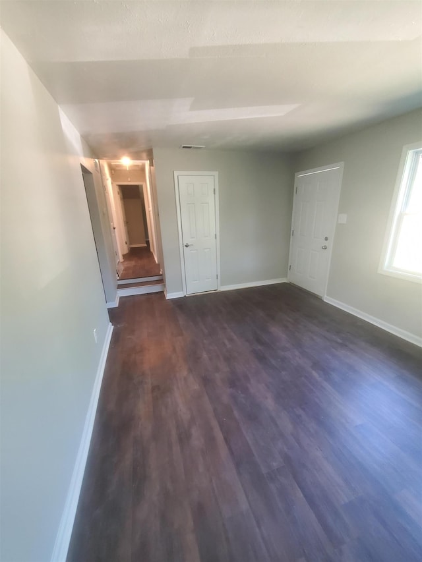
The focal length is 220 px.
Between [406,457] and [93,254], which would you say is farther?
[93,254]

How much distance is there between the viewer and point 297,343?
8.53 feet

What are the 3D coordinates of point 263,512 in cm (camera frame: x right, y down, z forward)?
(28, 124, 117)

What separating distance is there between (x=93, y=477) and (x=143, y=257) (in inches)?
224

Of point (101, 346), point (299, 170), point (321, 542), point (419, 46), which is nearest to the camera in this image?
point (321, 542)

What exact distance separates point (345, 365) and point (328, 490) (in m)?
1.23

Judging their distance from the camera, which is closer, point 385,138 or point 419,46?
point 419,46

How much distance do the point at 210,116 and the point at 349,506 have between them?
312 cm

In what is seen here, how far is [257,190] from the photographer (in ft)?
13.2

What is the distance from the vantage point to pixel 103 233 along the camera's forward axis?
3395 millimetres

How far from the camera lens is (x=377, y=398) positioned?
1.84m

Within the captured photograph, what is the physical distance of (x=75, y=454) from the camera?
1.35 m

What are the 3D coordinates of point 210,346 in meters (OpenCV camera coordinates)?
(0.00, 0.77, 2.58)

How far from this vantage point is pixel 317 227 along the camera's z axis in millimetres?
3703

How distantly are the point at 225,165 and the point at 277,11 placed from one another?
2.76m

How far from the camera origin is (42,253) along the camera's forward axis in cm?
121

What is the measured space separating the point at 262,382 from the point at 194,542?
118 cm

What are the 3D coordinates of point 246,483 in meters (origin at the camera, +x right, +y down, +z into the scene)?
(0.21, 1.20, 1.30)

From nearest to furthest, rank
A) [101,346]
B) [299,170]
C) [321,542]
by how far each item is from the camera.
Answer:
1. [321,542]
2. [101,346]
3. [299,170]

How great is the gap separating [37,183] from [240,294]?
3.30 m

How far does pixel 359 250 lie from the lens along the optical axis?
304 centimetres

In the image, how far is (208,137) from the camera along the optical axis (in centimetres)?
287

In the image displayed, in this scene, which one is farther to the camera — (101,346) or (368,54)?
(101,346)
